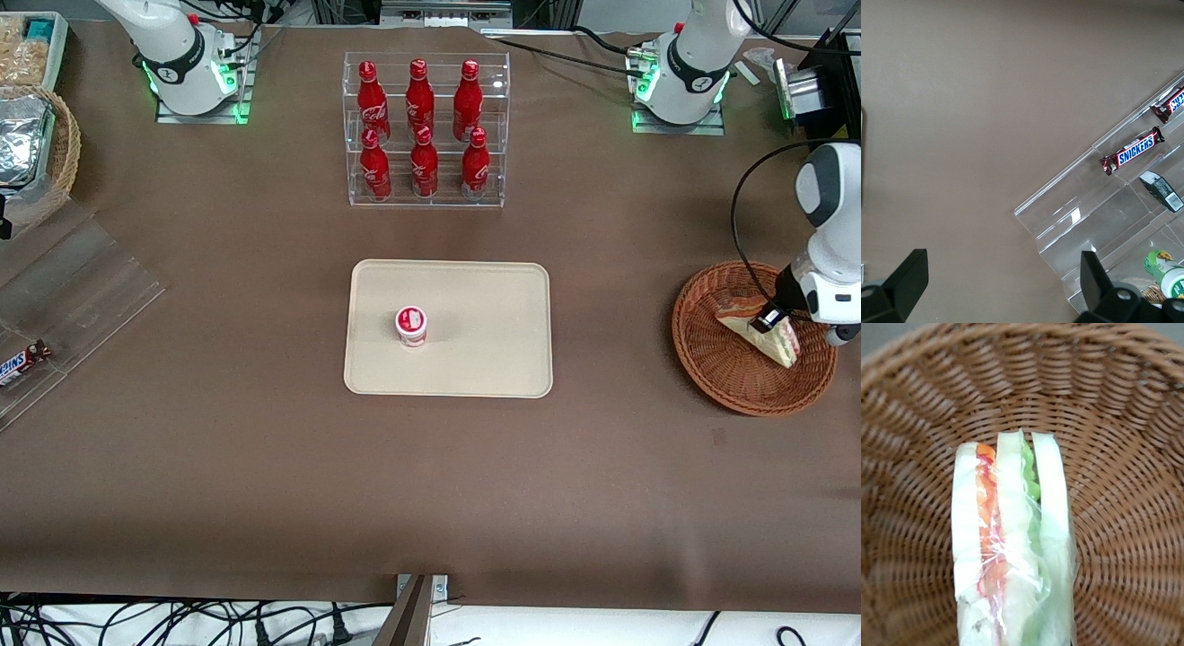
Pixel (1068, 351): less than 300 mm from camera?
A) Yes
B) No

A

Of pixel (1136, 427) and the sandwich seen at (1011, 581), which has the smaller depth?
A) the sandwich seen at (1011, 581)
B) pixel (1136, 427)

A

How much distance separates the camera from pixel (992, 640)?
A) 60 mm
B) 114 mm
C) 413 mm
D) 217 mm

B

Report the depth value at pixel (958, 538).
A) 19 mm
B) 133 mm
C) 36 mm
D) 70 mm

B

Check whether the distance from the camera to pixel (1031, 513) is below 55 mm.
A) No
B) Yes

A

